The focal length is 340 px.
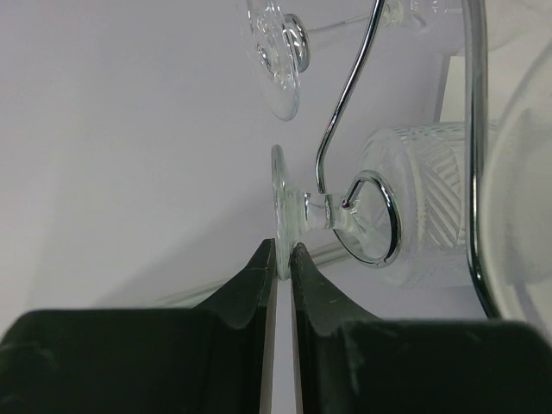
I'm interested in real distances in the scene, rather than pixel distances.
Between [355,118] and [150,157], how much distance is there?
0.341 m

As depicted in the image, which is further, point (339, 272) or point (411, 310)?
point (339, 272)

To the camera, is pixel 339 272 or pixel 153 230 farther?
pixel 339 272

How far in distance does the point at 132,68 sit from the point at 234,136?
17.0 cm

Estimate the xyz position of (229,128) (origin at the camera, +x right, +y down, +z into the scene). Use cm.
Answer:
(-7.9, -12.4, 52.4)

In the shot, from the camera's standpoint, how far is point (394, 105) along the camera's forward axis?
57.6 centimetres

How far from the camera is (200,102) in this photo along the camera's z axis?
0.487 m

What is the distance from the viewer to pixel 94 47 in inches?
16.21

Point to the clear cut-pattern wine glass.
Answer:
[297, 211]

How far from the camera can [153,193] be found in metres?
0.560

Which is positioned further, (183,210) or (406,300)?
(406,300)

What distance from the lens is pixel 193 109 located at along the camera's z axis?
491 mm

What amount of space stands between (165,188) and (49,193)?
6.68 inches

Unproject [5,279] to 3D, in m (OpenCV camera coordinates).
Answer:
(-0.483, 0.127, 0.585)

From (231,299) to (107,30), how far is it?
1.463 feet

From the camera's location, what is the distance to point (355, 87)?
53.7cm

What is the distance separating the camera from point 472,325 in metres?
0.033

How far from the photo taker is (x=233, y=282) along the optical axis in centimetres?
9.7
